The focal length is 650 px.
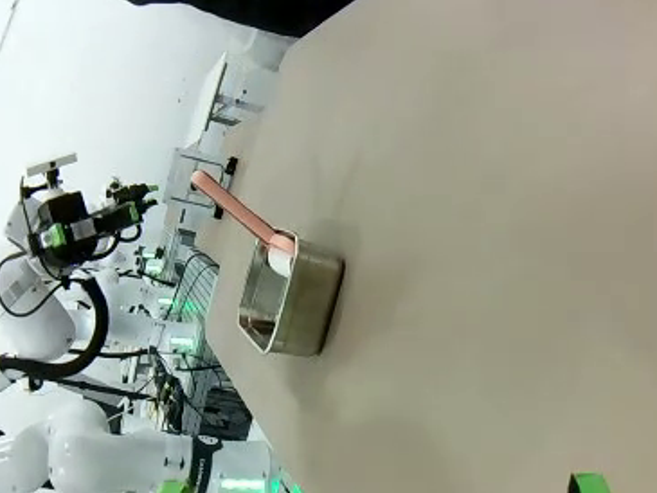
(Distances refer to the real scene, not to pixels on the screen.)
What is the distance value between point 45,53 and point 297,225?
436.6 cm

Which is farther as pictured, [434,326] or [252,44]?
[252,44]

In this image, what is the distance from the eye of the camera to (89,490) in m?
1.00

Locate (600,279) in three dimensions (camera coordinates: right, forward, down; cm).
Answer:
(14.1, 31.9, 1.5)

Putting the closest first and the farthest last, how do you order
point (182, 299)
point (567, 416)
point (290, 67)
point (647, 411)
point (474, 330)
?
point (647, 411) < point (567, 416) < point (474, 330) < point (290, 67) < point (182, 299)

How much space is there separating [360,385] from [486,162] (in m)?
0.22

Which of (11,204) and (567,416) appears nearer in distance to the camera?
(567,416)

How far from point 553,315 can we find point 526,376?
39 mm

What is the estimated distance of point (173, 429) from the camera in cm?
229.3

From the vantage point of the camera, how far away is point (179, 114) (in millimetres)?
4860

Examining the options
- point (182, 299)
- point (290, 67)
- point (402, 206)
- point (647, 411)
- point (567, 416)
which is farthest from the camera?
point (182, 299)

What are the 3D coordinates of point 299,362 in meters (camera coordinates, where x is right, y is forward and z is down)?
(-0.032, 0.708, 0.126)

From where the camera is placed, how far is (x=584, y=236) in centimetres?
34.0

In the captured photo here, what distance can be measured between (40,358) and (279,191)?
43.4 cm

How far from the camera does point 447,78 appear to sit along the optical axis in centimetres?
55.7

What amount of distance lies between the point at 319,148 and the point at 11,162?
4250mm

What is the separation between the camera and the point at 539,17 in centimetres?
44.3

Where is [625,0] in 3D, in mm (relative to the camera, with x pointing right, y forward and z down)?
(177, 354, -156)

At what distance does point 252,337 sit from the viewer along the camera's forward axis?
0.72m

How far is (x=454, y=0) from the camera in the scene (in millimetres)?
586

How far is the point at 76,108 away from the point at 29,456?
4044 millimetres

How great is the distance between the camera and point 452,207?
19.25 inches

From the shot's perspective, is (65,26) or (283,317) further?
(65,26)
